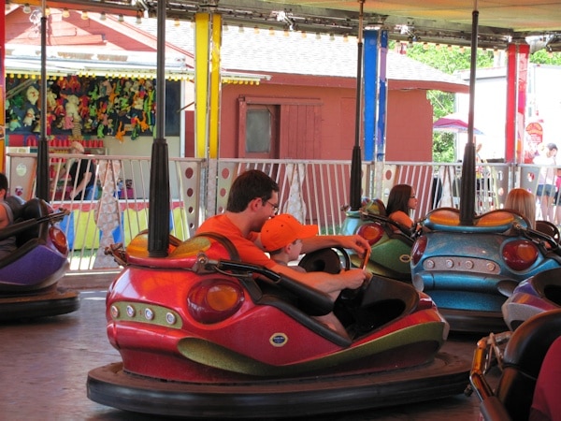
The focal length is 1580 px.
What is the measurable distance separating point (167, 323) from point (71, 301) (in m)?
3.17

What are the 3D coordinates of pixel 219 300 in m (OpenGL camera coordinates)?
(-0.19, -0.27, -4.82)

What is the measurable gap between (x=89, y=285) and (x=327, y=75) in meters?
9.29

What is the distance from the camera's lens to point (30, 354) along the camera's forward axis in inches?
262

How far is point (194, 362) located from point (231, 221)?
1.99 ft

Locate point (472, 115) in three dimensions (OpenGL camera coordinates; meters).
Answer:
(0.90, 0.44, -7.40)

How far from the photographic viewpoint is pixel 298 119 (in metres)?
19.3

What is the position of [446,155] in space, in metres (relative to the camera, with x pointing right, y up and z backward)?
(4.38, 1.45, -41.84)

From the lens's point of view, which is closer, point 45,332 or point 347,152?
point 45,332

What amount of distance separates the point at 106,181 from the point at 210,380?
20.3 ft

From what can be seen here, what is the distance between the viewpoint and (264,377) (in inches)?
194

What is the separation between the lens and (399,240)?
8591mm

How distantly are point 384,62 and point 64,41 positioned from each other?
5.98m

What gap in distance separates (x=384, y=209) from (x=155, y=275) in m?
4.23

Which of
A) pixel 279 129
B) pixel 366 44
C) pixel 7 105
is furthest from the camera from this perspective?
pixel 279 129

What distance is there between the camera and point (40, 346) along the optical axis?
695 centimetres

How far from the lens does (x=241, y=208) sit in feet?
17.2

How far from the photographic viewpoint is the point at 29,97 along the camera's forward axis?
53.4 feet

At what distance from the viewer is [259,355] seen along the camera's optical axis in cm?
486

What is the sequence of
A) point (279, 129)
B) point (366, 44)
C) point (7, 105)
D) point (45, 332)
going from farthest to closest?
point (279, 129), point (7, 105), point (366, 44), point (45, 332)

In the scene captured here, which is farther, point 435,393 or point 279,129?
point 279,129

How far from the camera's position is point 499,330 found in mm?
7065

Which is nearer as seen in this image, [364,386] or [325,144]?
[364,386]
